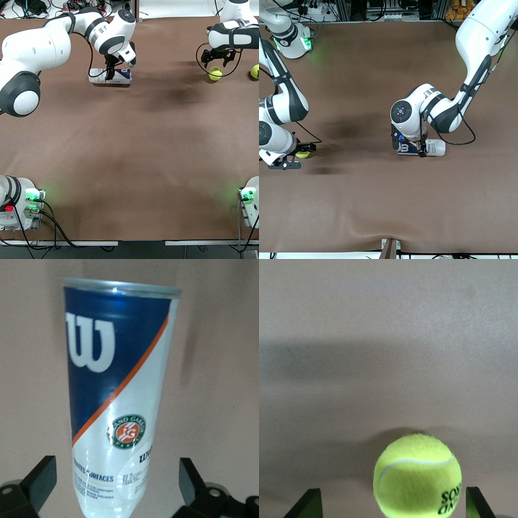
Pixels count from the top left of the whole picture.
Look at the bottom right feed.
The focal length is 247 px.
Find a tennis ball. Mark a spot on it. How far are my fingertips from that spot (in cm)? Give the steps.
Where the fingertips would meet: pixel (394, 492), depth ~ 16.4 cm
Tennis ball: pixel (417, 480), depth ~ 15.0 cm
Ahead = object depth - fingertip depth = 15.0 - 16.4 = -1.4 cm
Right of the fingertips ~ 1.5 cm
Down from the fingertips ~ -1.3 cm
Total distance = sqrt(ahead**2 + right**2 + down**2) = sqrt((-1.4)**2 + 1.5**2 + (-1.3)**2) = 2.4 cm
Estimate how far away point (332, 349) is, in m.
0.188
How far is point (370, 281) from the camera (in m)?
0.178
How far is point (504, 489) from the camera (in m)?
0.225
